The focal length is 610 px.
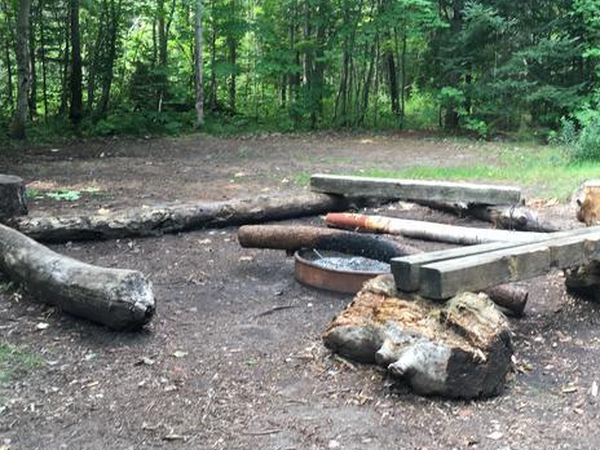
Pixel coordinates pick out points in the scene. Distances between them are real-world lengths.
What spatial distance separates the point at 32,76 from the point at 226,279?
1498cm

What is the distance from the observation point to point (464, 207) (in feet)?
23.2

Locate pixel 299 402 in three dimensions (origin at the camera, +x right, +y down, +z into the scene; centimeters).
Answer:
(0, 90, 318)

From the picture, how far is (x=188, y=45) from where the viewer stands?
21.0 meters

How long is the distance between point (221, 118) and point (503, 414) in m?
16.6

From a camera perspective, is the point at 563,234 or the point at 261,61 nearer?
the point at 563,234

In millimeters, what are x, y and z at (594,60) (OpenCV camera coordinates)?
(8672, -4861, 17301)

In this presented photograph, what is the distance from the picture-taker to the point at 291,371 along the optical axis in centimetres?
355

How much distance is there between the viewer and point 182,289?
5.04 metres

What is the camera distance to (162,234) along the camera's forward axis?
6462 millimetres

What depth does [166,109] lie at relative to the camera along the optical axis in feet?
60.2

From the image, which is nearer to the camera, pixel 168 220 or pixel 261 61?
pixel 168 220

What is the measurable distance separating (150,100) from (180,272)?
13.7 meters

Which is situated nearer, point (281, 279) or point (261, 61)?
point (281, 279)

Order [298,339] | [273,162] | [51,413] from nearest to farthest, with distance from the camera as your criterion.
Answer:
[51,413] → [298,339] → [273,162]

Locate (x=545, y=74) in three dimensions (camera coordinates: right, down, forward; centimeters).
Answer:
(703, -432, 1696)

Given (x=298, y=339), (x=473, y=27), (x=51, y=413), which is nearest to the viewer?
(x=51, y=413)

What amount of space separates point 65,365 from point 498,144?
550 inches

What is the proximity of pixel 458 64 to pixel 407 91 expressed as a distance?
14.2 ft

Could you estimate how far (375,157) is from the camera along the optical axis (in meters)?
12.8

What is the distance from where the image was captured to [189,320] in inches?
173

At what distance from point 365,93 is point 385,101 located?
337 cm

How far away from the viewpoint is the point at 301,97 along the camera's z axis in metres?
18.5
